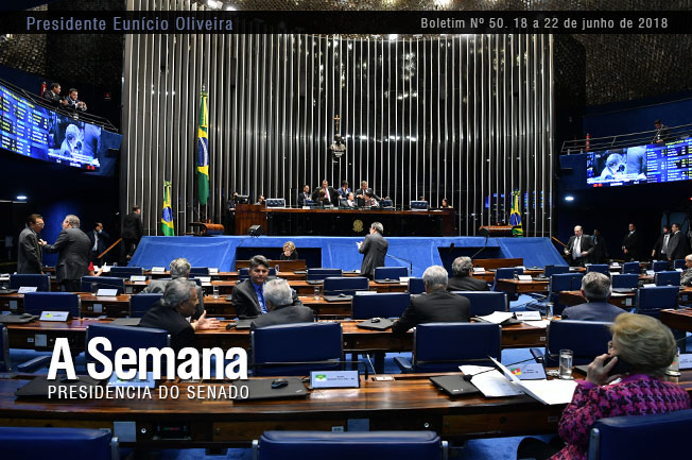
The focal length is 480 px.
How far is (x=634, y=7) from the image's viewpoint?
14281 mm

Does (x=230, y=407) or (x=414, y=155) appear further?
(x=414, y=155)

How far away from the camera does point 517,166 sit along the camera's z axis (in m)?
15.4

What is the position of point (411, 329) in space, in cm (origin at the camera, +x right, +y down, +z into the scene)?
(45, 68, 325)

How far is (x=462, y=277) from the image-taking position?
454 cm

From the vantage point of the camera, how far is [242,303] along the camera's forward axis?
3906mm

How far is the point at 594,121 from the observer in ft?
53.5

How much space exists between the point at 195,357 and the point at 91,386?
418 millimetres

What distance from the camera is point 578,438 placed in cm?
147

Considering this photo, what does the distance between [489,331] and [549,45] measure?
15207 mm

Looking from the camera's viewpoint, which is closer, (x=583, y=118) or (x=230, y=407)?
(x=230, y=407)

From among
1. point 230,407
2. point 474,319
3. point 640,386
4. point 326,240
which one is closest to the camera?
point 640,386

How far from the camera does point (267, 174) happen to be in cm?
1521

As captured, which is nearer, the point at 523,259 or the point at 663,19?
the point at 523,259

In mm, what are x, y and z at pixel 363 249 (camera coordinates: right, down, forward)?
(268, 292, 7277)

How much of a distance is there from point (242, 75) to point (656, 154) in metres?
11.8

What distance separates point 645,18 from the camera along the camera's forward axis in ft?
43.6

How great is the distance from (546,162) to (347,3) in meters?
8.23

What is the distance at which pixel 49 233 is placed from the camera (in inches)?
534

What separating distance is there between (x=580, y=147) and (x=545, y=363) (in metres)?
14.1

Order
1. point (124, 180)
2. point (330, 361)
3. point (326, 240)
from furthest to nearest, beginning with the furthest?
point (124, 180)
point (326, 240)
point (330, 361)

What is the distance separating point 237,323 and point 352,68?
14.2 metres

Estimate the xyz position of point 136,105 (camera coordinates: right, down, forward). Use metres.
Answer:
(-5.54, -3.28, 12.56)
